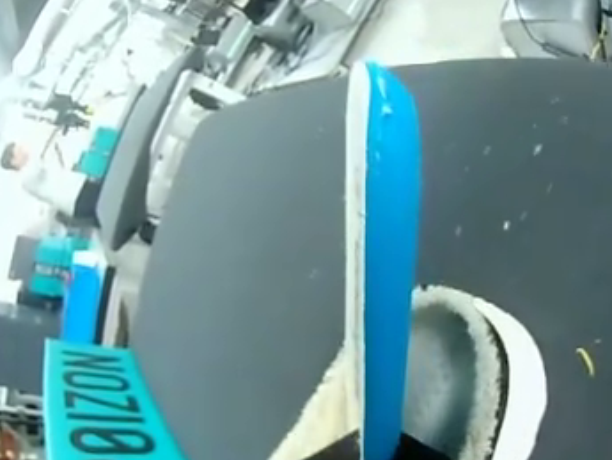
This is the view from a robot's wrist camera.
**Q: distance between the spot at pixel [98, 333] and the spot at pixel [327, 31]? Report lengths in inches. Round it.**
67 in

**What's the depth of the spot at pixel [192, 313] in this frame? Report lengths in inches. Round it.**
15 in

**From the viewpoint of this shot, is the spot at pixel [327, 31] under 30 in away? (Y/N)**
N

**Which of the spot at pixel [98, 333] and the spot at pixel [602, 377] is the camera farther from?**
The spot at pixel [98, 333]

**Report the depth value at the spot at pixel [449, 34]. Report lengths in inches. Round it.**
49 in

